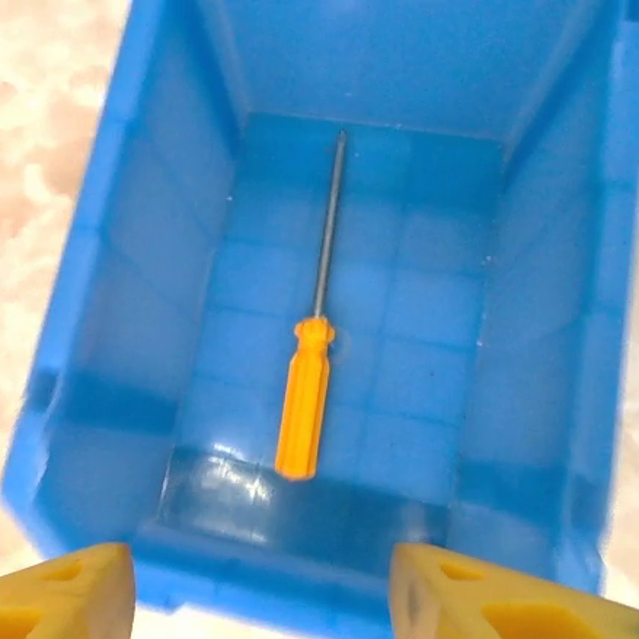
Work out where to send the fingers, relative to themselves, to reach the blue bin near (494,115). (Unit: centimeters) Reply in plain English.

The fingertips will meet the blue bin after a gripper-frame move of 10.4 cm right, 5.9 cm up and 20.3 cm forward.

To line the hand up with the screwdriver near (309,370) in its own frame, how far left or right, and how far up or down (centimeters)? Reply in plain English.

To center the screwdriver near (309,370) on the tool axis, the gripper moves 2.1 cm right and 4.0 cm down.

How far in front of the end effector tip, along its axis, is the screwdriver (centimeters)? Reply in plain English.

The remaining forward travel before the fingers are even with the screwdriver is 14.9 cm.

